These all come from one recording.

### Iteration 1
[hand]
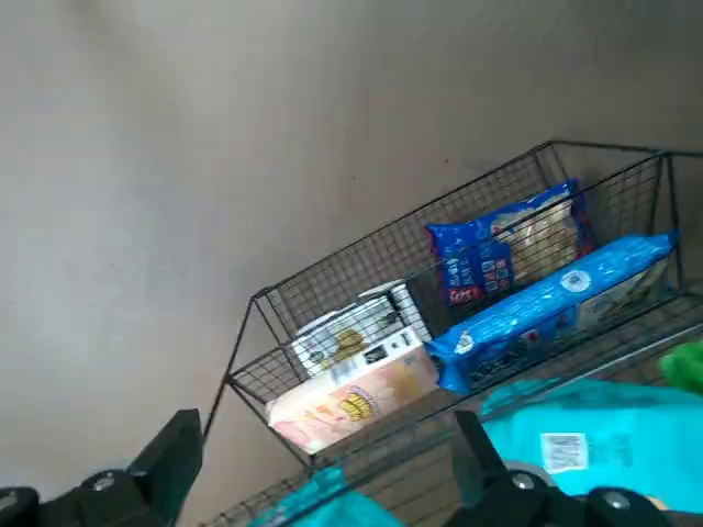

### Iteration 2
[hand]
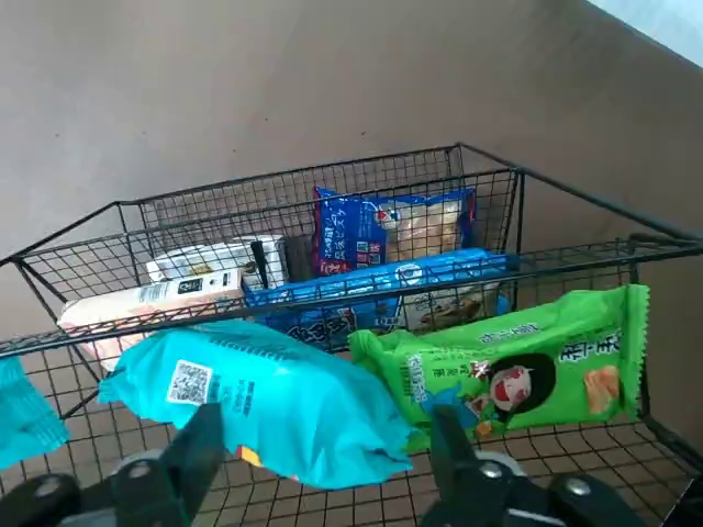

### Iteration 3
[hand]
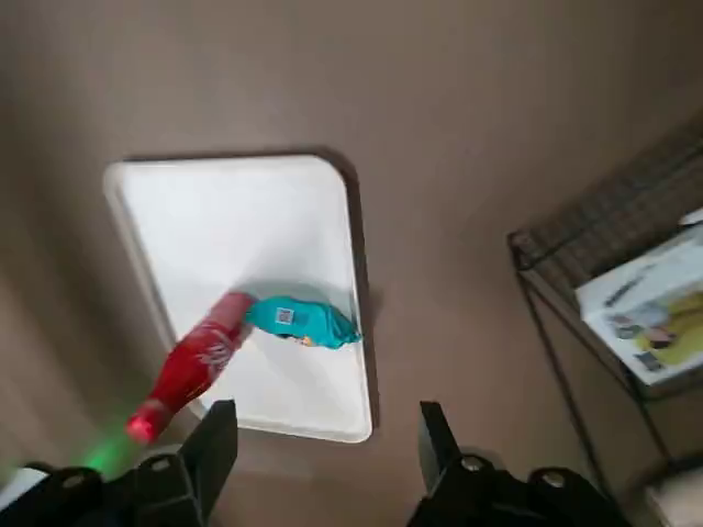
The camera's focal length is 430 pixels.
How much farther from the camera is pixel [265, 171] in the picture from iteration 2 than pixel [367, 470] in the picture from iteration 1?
34.7 cm
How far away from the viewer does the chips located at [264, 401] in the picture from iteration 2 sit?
about 15.0 cm
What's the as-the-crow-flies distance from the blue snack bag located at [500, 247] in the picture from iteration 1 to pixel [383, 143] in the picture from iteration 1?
about 19.7 cm
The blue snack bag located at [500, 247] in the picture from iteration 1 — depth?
about 49.3 cm
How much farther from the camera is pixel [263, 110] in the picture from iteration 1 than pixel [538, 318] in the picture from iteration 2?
37.0 cm
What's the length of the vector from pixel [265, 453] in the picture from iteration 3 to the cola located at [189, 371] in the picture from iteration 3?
about 31.8 cm
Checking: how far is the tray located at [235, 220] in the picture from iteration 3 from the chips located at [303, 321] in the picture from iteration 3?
about 12.8 cm
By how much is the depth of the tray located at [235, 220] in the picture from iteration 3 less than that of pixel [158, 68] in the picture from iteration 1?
10.3 cm
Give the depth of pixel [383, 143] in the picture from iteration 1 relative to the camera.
about 54.8 cm
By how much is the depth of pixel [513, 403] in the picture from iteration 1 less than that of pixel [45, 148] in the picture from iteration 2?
35.8 cm
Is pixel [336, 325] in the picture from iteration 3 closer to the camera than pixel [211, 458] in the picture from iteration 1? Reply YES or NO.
YES
